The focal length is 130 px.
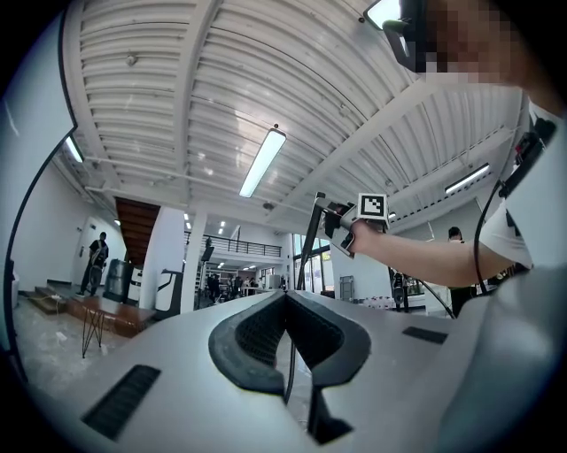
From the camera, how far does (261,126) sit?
4.575ft

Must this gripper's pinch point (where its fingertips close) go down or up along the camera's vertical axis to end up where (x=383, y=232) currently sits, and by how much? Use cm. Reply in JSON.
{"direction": "up", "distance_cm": 3.8}

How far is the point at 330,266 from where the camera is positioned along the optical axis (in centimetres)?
557.9

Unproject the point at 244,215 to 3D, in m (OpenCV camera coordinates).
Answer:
(-0.929, -0.250, 3.118)

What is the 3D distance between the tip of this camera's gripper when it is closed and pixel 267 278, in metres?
6.162

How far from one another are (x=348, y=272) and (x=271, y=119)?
562.8 cm

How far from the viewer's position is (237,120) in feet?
4.224

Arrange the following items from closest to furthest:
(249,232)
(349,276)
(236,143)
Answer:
(236,143), (349,276), (249,232)

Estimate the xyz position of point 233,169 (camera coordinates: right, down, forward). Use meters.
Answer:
(-0.816, -0.915, 2.000)

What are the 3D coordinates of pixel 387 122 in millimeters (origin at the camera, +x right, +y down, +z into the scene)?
(1164, -1166, 1056)

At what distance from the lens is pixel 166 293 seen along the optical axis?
1997 mm

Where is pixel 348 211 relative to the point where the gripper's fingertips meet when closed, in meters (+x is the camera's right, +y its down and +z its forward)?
(0.143, -0.086, 0.184)

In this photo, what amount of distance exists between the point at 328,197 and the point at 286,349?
3126 mm

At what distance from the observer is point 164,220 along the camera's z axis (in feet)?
7.973

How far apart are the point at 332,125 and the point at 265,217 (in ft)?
8.324

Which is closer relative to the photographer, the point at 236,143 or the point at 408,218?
the point at 236,143

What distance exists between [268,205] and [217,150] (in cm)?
118.9

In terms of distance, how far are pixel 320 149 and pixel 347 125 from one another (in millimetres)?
492

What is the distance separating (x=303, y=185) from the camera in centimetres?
221.7

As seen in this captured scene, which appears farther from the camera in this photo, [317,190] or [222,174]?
[317,190]

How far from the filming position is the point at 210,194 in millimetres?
2568

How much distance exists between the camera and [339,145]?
1.592 metres

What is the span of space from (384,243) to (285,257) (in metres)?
5.824

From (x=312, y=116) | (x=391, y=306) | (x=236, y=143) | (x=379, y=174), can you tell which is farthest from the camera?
(x=391, y=306)

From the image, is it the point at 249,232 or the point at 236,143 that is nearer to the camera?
the point at 236,143

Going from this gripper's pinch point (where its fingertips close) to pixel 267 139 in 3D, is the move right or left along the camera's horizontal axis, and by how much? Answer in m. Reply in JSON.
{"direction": "left", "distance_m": 0.171}

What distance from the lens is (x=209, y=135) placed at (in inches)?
55.77
